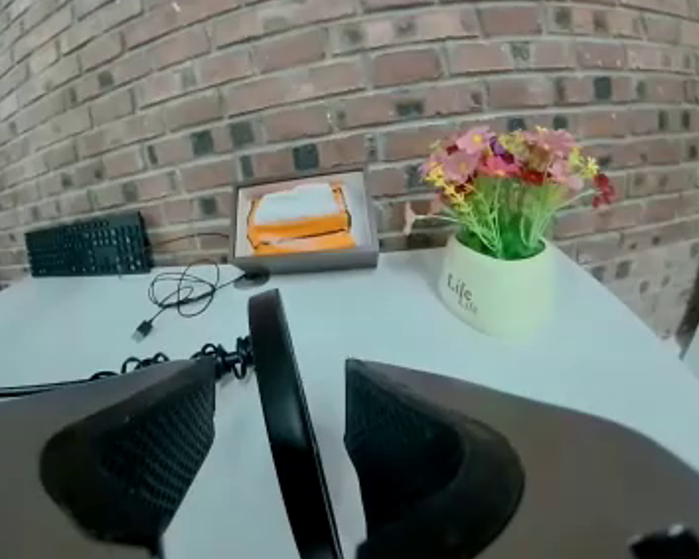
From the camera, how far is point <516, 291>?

27.2 centimetres or so.

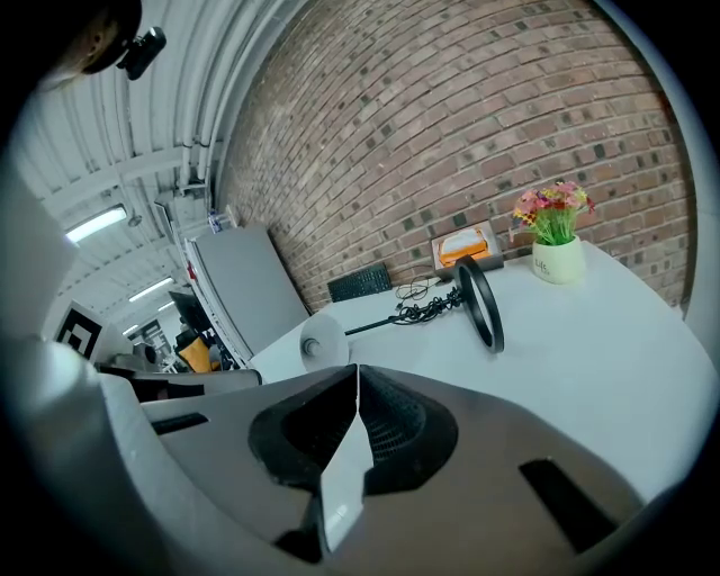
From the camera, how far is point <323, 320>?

37.2 centimetres or so.

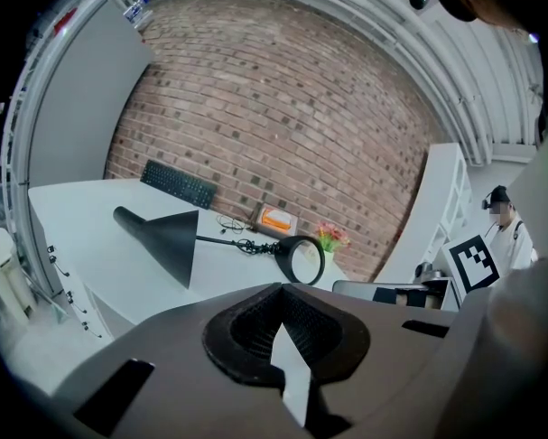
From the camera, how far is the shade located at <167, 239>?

18.6 centimetres or so.

